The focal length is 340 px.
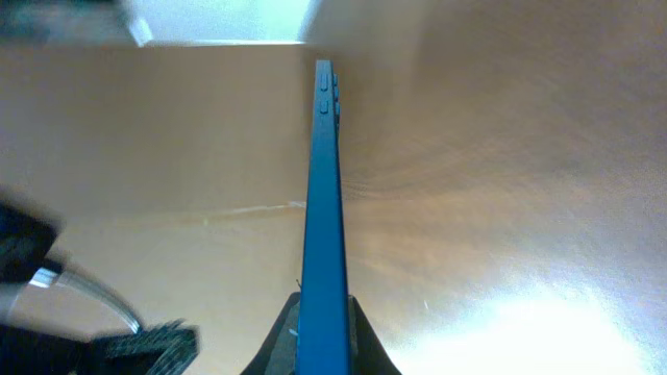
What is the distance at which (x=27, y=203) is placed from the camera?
2.329 ft

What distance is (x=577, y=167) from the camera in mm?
200

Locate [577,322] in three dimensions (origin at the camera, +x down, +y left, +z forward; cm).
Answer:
(8.3, -15.2, 20.6)

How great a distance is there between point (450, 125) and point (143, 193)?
69.5 centimetres

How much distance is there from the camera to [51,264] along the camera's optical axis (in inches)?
7.90

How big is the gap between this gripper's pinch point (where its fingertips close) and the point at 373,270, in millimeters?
432

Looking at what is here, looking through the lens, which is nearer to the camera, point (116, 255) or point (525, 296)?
point (525, 296)

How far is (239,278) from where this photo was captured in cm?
77.0

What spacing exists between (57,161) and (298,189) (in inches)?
20.84

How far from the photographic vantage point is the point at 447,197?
0.324m

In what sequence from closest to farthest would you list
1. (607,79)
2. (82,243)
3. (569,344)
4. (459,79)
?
(607,79), (569,344), (459,79), (82,243)

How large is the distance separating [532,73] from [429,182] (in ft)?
0.489

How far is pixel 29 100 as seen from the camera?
73.7cm

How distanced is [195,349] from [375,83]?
1.257ft

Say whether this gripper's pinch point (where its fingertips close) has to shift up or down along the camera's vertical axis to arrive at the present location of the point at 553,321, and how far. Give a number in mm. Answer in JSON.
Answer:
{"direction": "down", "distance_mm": 54}

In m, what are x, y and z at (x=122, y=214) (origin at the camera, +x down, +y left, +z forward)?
(0.059, 0.459, 0.741)

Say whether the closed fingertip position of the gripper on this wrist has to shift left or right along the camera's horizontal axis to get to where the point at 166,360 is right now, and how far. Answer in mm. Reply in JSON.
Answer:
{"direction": "left", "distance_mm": 86}

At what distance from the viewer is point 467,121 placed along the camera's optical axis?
289mm

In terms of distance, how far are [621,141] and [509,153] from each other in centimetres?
7.6

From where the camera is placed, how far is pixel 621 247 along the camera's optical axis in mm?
180

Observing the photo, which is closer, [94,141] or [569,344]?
[569,344]

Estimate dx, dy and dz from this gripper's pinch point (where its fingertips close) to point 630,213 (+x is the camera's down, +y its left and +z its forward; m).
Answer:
(-0.021, -0.156, 0.080)

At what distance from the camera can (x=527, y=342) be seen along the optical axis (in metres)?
0.243

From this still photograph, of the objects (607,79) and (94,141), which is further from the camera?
(94,141)

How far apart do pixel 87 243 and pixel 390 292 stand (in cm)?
65.9

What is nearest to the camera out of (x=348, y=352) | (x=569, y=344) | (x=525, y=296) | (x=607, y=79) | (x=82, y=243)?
(x=348, y=352)

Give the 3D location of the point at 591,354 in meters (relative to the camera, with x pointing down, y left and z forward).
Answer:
(0.100, -0.155, 0.200)
